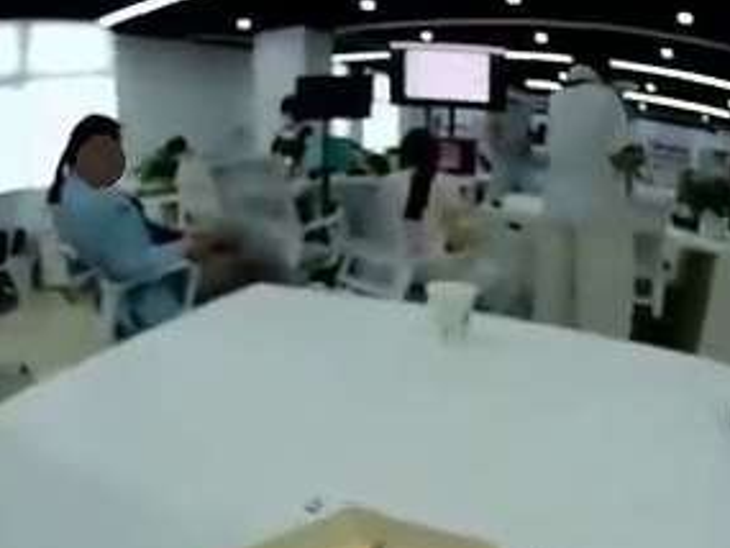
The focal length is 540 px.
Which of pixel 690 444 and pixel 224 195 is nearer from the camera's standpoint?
pixel 690 444

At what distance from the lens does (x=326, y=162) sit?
369.9cm

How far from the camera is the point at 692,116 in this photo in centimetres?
535.5

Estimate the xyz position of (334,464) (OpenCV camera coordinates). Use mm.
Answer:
(-29, 179, 487)

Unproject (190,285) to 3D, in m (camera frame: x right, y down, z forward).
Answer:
(-0.616, 0.025, 1.869)

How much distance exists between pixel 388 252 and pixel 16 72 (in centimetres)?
419.5

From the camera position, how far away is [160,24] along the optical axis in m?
5.35

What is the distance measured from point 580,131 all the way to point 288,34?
480.7 cm

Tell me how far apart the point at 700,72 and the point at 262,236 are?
18.727 ft

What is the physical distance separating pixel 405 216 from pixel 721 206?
177.3cm

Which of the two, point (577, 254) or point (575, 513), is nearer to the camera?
point (575, 513)

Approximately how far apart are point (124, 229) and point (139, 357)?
109.1 centimetres

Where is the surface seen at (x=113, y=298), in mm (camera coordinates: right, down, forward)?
(-865, 52, 1746)

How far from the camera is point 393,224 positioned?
2302 millimetres

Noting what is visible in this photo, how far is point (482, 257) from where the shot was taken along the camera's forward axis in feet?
8.38

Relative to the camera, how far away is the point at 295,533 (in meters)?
0.35

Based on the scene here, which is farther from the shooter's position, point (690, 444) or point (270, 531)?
point (690, 444)

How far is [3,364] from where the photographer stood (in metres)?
2.47

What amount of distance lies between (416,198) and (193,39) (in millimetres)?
4739

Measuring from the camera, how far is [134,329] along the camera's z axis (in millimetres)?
1784

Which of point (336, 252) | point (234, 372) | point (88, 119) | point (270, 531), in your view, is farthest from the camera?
point (336, 252)

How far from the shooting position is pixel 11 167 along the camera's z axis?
13.615 feet

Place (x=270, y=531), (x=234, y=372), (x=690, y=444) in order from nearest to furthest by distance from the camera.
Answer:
(x=270, y=531) < (x=690, y=444) < (x=234, y=372)
